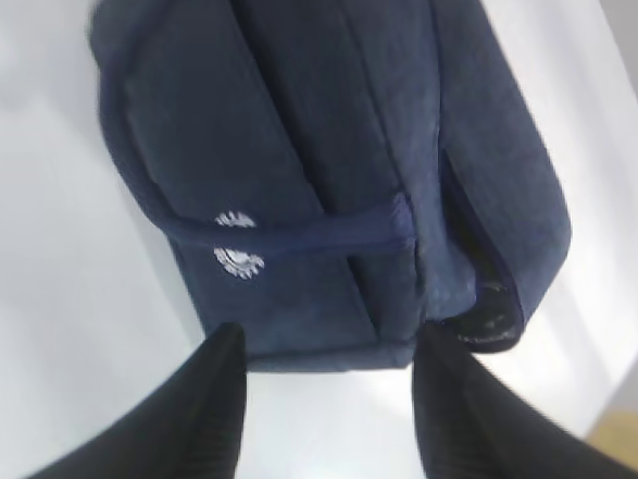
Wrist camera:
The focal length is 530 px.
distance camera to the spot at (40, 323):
26.0cm
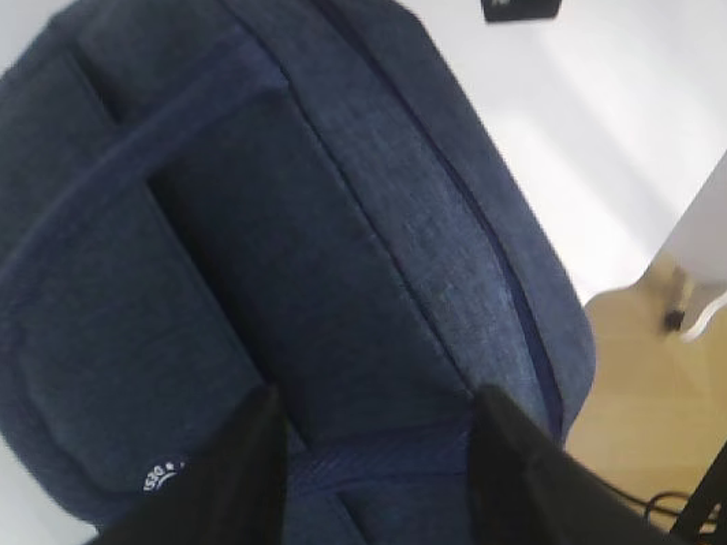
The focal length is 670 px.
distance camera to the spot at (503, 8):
18.6cm
